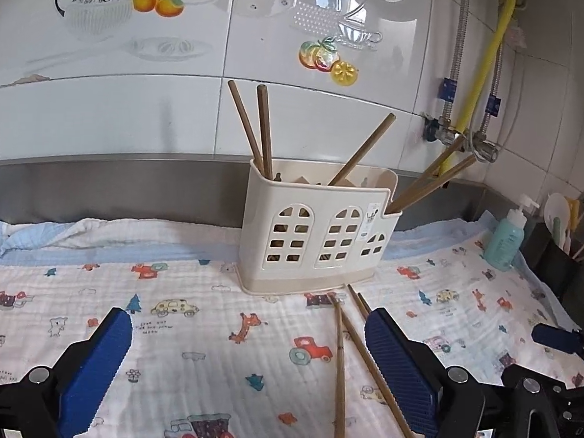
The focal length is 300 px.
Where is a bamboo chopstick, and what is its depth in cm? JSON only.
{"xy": [267, 175], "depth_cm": 27.0}
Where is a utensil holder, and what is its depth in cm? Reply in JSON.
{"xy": [308, 238], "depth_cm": 31.4}
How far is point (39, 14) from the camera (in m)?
0.24
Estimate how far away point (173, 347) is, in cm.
26.1
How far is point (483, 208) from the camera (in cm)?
56.8
